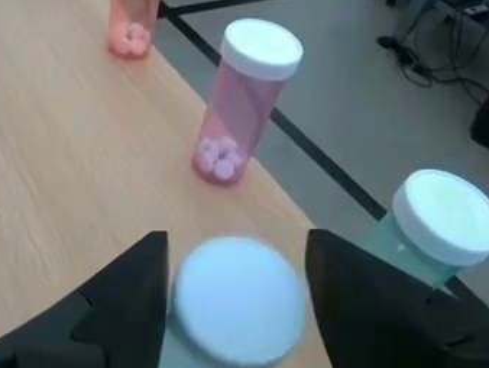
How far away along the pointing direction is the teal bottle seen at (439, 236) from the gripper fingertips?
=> 0.007 meters.
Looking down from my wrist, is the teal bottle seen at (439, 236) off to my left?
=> No.
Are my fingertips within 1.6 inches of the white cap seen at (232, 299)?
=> Yes.
